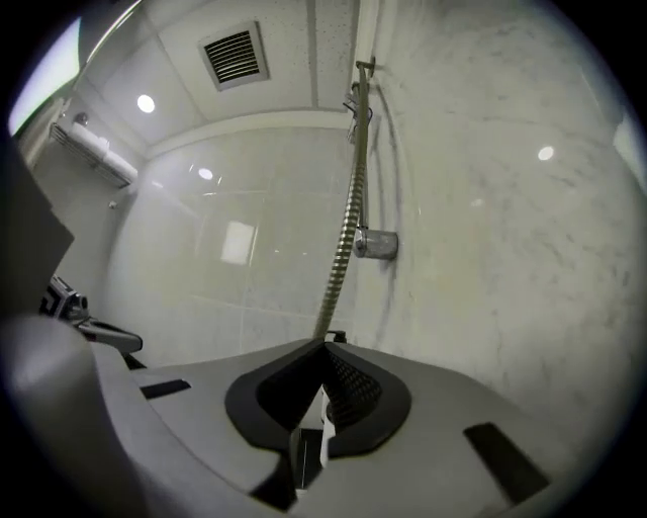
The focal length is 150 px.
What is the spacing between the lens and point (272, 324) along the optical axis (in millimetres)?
419

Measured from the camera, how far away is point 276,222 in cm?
47.9

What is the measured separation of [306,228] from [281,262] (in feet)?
0.441

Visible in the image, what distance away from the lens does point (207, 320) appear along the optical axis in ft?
1.355

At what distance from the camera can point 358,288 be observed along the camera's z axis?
0.410 meters

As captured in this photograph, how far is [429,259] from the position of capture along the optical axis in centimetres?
12.6

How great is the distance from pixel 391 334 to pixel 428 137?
236mm

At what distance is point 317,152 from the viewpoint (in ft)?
1.775

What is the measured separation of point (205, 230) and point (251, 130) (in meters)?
0.558

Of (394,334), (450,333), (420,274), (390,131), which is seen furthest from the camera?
(390,131)

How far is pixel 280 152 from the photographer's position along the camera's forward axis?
1.771 ft

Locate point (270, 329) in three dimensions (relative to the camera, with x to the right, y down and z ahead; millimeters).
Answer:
(-165, 195, 416)

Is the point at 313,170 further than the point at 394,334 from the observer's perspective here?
Yes

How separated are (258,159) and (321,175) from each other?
288mm

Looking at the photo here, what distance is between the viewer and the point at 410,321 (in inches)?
5.61

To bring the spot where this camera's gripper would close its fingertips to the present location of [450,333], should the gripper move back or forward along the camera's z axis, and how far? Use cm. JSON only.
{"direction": "back", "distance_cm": 2.0}

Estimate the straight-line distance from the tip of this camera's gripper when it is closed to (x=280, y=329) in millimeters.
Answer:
364

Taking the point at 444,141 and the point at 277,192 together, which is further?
the point at 277,192

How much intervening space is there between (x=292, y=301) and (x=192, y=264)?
0.397 m

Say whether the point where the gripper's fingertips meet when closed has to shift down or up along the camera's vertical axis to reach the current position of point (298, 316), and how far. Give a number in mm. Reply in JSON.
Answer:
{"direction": "down", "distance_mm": 100}

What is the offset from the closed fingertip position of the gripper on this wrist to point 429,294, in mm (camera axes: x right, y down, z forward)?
(99, -25, 14)

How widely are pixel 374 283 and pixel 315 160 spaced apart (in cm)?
52.6

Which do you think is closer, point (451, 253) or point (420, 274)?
point (451, 253)

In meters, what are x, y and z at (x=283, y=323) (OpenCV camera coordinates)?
(-0.125, 0.175, 0.421)

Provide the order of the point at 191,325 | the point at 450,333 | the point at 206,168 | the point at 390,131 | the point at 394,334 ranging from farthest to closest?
the point at 206,168 → the point at 191,325 → the point at 390,131 → the point at 394,334 → the point at 450,333

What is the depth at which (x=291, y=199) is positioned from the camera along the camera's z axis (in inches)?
19.49

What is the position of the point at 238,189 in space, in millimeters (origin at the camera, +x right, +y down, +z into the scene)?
(-337, -281, 503)
